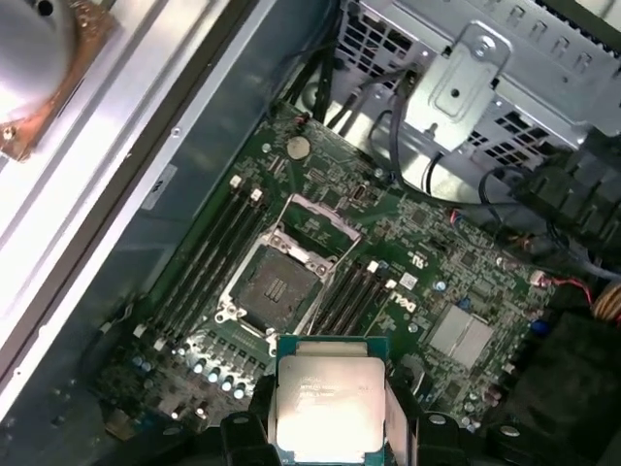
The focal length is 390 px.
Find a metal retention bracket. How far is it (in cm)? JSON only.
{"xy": [453, 94], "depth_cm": 26.3}
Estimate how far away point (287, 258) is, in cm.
33.5
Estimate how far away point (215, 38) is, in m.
0.186
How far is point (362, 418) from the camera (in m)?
0.151
